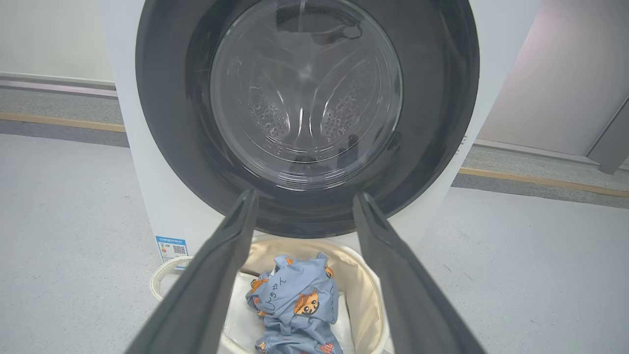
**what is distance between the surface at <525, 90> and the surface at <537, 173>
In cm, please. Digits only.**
50.8

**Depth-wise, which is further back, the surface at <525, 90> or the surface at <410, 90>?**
surface at <525, 90>

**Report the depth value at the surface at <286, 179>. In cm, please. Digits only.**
46.9

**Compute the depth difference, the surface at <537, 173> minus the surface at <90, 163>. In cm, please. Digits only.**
27.0

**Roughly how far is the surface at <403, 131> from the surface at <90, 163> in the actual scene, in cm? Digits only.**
126.6

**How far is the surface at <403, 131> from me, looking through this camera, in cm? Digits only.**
38.8

